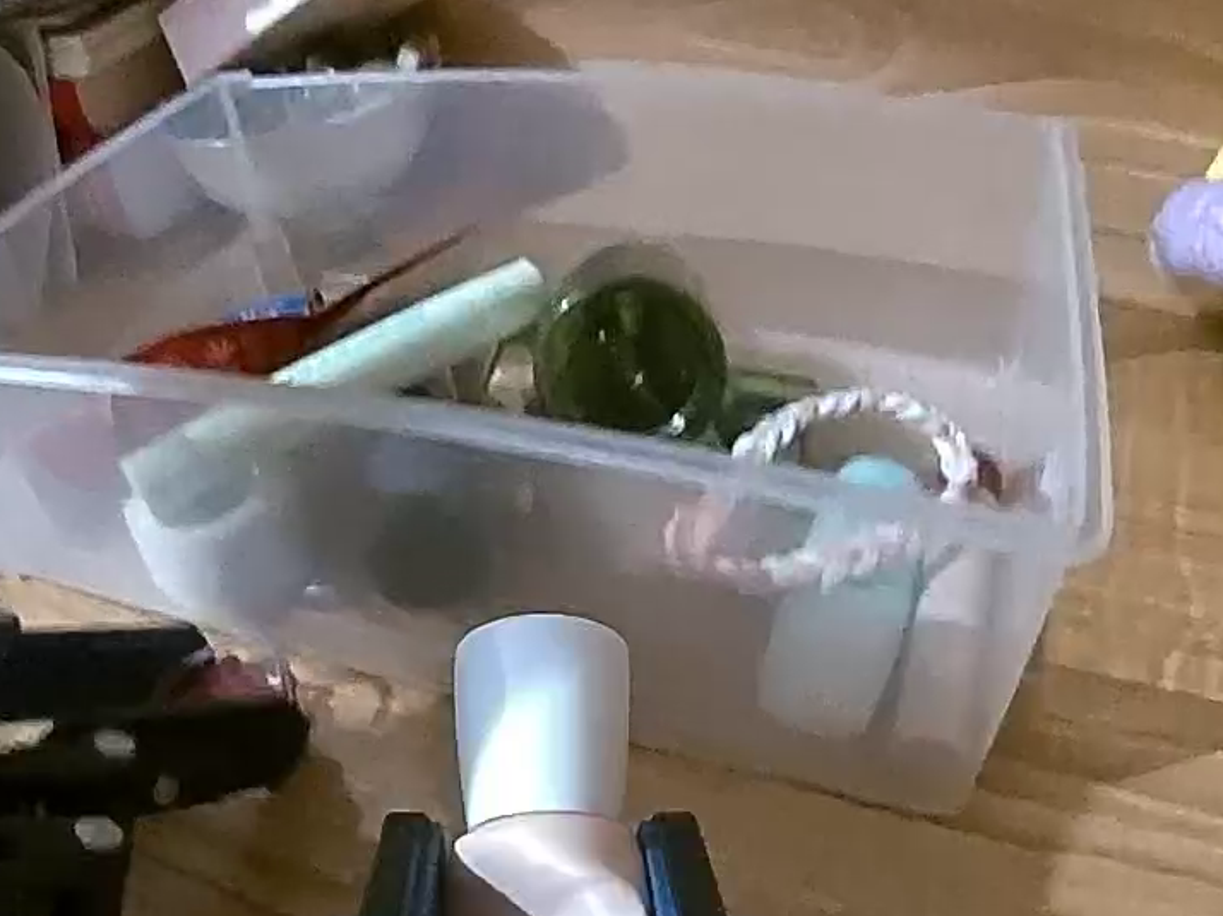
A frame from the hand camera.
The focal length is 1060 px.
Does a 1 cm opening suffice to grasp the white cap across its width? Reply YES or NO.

NO

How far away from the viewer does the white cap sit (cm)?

12.4 cm

